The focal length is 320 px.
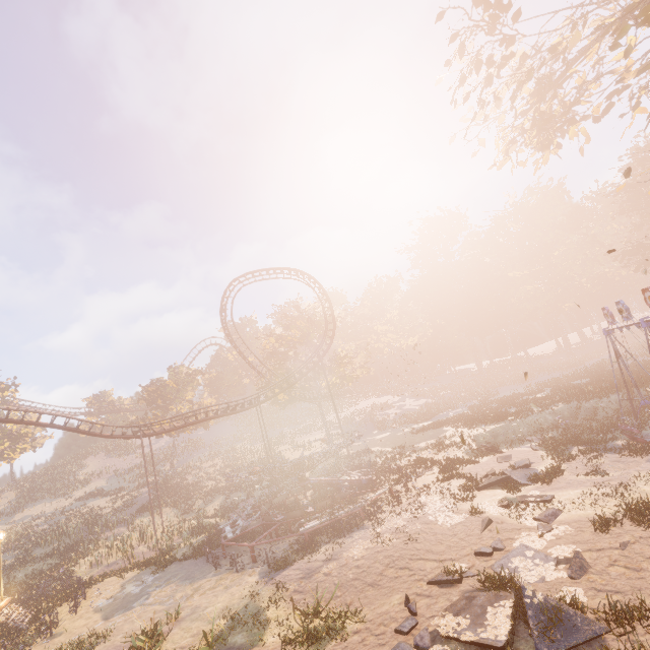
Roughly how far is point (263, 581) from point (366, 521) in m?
5.99

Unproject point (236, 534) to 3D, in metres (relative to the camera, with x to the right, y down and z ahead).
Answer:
(-5.42, 12.79, 19.81)

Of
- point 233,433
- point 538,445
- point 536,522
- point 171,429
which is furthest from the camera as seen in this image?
point 233,433

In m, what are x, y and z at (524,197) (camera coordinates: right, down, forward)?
(43.37, -27.70, 70.62)

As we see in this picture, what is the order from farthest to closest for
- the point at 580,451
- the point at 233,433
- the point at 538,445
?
the point at 233,433, the point at 538,445, the point at 580,451

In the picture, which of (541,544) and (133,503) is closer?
(541,544)

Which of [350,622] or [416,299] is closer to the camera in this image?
[350,622]

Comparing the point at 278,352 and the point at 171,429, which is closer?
the point at 171,429

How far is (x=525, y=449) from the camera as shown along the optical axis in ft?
73.7

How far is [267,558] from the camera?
52.2ft

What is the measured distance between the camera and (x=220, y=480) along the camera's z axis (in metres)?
41.3

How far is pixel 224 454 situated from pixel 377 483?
38.0 metres

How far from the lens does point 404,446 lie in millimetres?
33531

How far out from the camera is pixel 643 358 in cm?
4141

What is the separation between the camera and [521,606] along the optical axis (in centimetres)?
871

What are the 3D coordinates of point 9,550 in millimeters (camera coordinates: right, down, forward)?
(-31717, 22728, 32688)

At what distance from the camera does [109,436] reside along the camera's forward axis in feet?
92.5

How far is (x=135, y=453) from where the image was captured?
2370 inches

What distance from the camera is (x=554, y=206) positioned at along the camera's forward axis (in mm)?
70750

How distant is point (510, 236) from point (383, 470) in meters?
64.6

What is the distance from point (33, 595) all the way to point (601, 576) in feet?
106

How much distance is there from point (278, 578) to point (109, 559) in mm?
19556

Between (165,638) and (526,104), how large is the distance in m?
34.9
